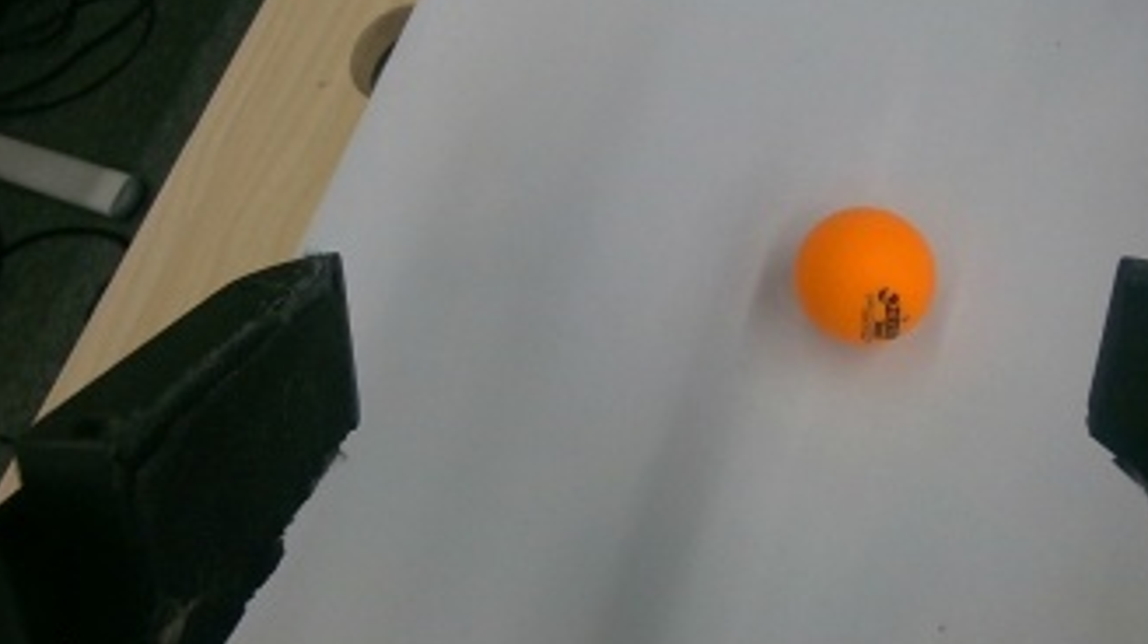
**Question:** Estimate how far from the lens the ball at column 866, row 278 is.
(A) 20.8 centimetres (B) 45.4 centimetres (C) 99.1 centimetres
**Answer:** (A)

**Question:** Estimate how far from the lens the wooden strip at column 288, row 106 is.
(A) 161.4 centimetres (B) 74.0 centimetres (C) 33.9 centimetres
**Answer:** (C)

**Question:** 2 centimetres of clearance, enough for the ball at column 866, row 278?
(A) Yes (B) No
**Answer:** (B)

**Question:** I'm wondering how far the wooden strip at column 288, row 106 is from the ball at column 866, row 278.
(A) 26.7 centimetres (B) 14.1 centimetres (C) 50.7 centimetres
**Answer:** (A)

